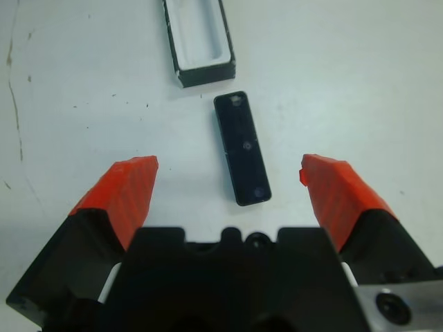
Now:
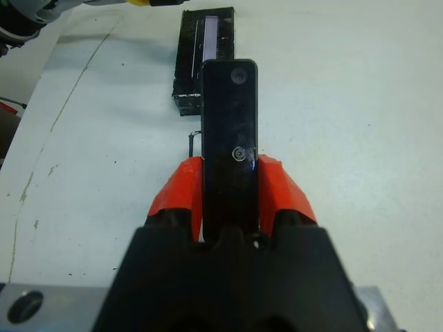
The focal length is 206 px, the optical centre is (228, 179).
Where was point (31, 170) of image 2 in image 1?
[10, 35]
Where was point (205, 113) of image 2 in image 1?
moved
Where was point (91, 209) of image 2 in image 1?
[78, 54]
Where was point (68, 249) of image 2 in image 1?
[66, 88]
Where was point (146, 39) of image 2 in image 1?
out of view
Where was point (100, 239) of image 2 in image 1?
[93, 76]
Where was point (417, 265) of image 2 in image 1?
[353, 58]
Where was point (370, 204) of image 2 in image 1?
[319, 17]
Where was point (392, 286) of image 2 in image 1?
[335, 74]
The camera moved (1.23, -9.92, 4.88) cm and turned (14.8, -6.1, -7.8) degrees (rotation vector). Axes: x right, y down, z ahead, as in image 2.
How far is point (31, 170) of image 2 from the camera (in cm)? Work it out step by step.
In image 1: (10, 35)
Lens distortion: too large to triangulate
Depth ≈ 18.5 cm
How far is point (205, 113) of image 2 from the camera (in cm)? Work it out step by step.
In image 1: it moved, so can't triangulate
Depth ≈ 10.4 cm
